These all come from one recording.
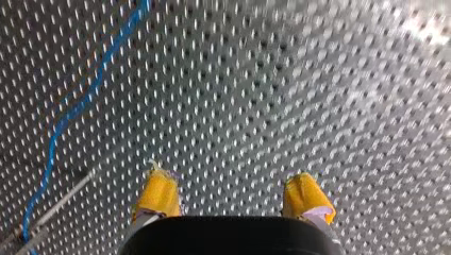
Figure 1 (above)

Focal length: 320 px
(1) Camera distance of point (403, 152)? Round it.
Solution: 0.35 m
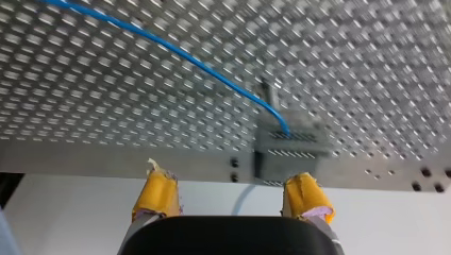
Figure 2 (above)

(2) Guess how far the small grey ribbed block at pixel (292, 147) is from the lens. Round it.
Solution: 0.38 m
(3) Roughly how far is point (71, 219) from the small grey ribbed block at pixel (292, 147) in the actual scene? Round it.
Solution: 0.65 m
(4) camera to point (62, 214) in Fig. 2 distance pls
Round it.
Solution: 0.79 m
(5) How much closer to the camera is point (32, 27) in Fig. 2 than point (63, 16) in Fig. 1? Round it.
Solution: 0.06 m
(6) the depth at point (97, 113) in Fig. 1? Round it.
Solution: 0.39 m
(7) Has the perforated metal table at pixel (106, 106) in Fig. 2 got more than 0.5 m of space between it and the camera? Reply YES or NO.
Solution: NO
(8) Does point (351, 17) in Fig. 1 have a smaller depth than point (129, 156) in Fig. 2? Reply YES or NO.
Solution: YES
